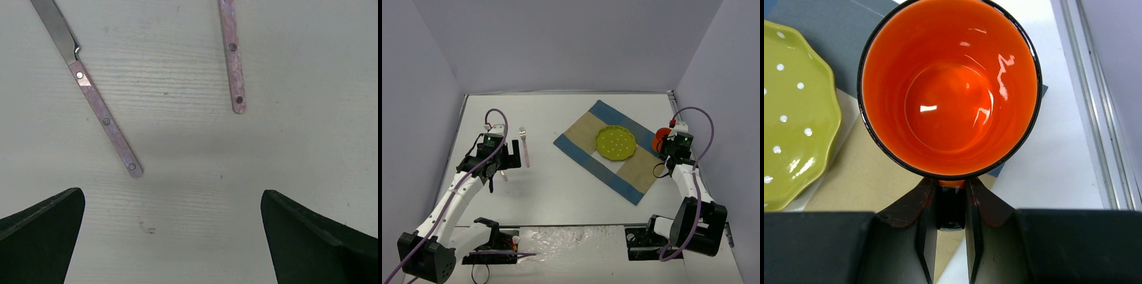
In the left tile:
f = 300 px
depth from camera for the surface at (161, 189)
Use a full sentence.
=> Measured from the camera, the surface at (161, 189) is 27.9 cm away.
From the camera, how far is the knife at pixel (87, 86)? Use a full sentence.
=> The image puts the knife at pixel (87, 86) at a depth of 26.5 cm.
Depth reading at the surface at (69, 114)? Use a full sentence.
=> Seen from the camera, the surface at (69, 114) lies at a depth of 26.9 cm.
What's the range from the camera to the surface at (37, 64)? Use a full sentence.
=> The z-distance from the camera to the surface at (37, 64) is 26.4 cm.
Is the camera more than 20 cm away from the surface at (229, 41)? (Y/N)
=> Y
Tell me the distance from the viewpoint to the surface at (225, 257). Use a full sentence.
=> The z-distance from the camera to the surface at (225, 257) is 28.9 cm.
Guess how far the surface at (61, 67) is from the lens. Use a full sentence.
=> The distance between the lens and the surface at (61, 67) is 26.5 cm.
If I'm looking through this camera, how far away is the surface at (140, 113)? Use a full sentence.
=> From the look of it, the surface at (140, 113) is 27.3 cm from the camera.
